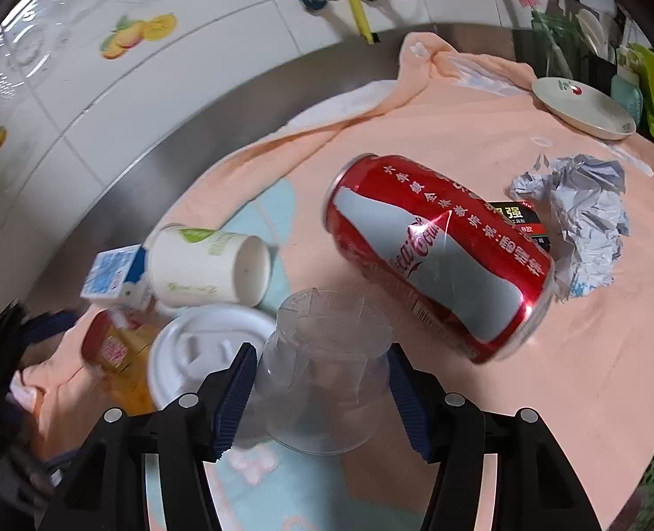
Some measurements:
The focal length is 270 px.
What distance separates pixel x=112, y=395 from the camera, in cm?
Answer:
11.7 cm.
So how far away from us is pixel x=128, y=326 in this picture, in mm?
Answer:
153 mm.
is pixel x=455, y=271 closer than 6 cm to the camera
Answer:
No.
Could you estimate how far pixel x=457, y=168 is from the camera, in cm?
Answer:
22.2 cm.
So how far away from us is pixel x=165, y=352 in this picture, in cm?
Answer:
11.6 cm.
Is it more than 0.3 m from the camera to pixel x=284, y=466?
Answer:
No.
